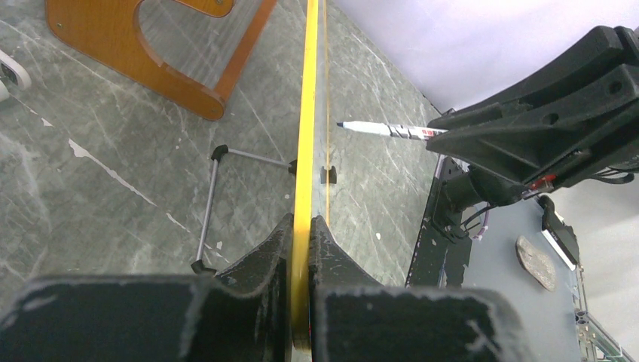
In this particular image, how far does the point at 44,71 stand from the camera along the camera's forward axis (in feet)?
1.044

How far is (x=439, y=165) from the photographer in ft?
2.226

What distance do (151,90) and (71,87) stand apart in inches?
2.94

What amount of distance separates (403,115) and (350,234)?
330mm

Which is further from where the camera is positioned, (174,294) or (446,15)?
(446,15)

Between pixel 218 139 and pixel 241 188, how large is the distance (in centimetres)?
6.9

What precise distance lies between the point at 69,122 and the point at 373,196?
40.0 cm

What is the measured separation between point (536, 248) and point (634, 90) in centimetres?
74.9

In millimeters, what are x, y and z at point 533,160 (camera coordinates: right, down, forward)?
(157, -17, 235)

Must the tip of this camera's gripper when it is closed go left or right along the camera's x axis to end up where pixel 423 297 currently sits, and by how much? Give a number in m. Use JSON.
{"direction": "right", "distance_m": 0.017}

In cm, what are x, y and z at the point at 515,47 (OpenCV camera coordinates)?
(41.8, -28.8, 68.1)

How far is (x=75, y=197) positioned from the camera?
29.2 centimetres

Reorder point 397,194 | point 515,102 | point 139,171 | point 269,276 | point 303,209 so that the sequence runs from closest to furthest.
point 269,276 < point 303,209 < point 515,102 < point 139,171 < point 397,194

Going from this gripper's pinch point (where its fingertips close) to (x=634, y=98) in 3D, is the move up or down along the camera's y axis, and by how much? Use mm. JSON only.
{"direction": "up", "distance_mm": 63}

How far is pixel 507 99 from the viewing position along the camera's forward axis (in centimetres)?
23.2

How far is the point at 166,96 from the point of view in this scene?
0.378 meters

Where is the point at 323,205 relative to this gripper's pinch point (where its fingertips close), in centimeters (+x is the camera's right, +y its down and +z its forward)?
(1.3, 1.3, 29.2)

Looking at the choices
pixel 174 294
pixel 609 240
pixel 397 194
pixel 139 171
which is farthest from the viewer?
pixel 609 240

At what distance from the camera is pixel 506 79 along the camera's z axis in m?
0.730

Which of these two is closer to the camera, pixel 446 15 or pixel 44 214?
pixel 44 214

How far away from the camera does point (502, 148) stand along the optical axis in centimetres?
23.6

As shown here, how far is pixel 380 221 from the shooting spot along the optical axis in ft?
1.672

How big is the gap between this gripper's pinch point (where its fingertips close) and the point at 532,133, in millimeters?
180

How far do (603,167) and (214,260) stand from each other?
336 mm

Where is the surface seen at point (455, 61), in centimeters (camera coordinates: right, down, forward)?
(31.7, -28.1, 74.7)

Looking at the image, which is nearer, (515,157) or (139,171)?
(515,157)

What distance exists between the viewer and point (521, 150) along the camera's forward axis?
0.235 m
